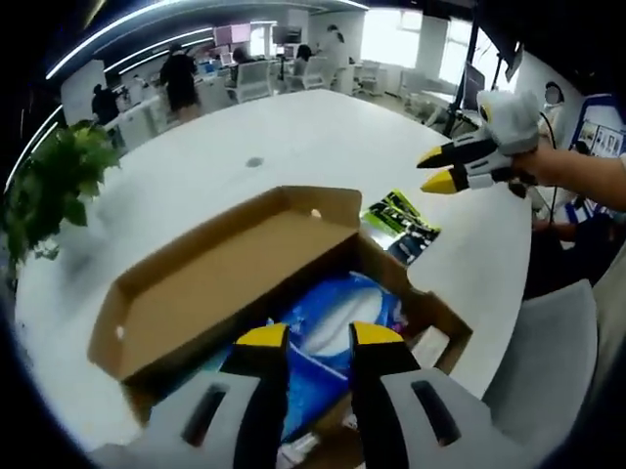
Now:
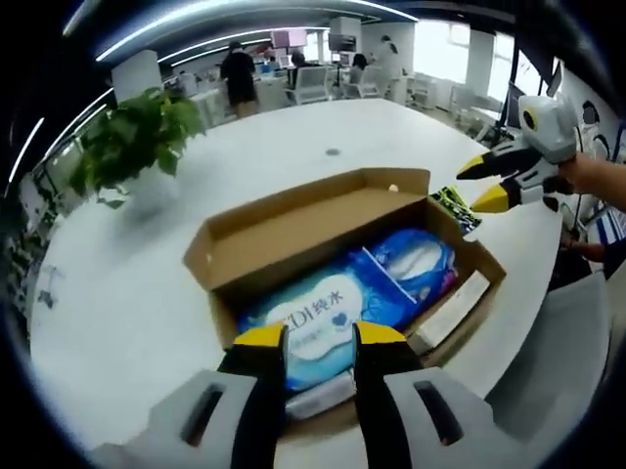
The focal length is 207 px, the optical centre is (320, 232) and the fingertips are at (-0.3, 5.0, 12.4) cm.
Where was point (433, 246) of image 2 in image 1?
[372, 293]
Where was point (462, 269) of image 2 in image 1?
[412, 317]
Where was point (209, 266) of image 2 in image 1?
[121, 344]
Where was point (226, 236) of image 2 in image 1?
[142, 293]
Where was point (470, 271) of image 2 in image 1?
[424, 325]
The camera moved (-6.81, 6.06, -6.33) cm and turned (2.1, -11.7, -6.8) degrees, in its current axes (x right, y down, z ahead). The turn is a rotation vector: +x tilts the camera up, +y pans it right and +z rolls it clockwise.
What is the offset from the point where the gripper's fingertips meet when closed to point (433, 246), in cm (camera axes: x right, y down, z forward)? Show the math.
Match in image 1: (372, 293)
Lens distortion: large, but it mostly cancels out here
With the camera's turn undone = (372, 293) rotated by (-2.1, 11.7, 6.8) degrees = (412, 315)
Shift in y = 315 - 246 = 69 px
Pixels from centre = 315 - 232 = 83 px
Depth = (focal length * move down - pixels from centre * move ahead) / shift = (207 * 6.06 - 83 * (-6.33)) / 69 = (1254.42 - (-525.39)) / 69 = 1779.81 / 69 = 25.8 cm
Right of the camera: about 15.8 cm
Down from the camera: about 2.0 cm
From the fingertips = (right, down, depth) - fingertips = (15.8, 2.0, 25.8) - (-0.3, 5.0, 12.4) = (16.1, -3.0, 13.4) cm
Between the fingers? no
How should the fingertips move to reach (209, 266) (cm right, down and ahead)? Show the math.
Match in image 1: (121, 344)
Lens distortion: too large to triangulate
Depth: about 21.7 cm
Right of the camera: about -13.1 cm
Down from the camera: about 4.0 cm
From the fingertips = (right, down, depth) - fingertips = (-13.1, 4.0, 21.7) - (-0.3, 5.0, 12.4) = (-12.8, -1.0, 9.3) cm
Between the fingers? no
